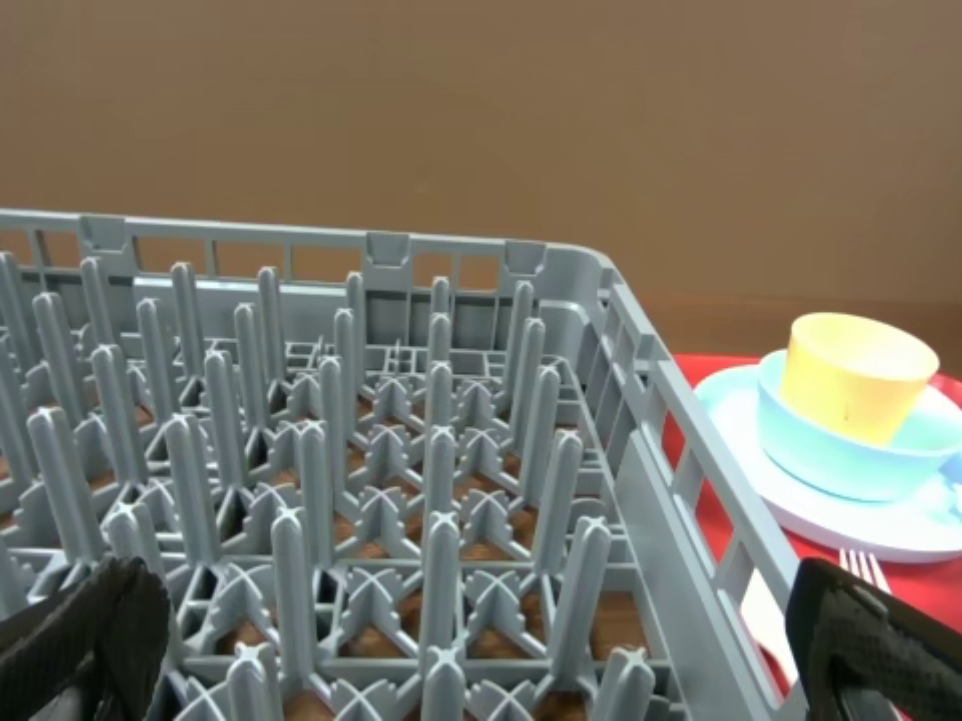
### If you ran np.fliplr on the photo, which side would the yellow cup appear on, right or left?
left

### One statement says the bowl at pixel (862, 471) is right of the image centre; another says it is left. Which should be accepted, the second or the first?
the first

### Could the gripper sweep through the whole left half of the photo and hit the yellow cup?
no

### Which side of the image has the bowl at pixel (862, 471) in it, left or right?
right

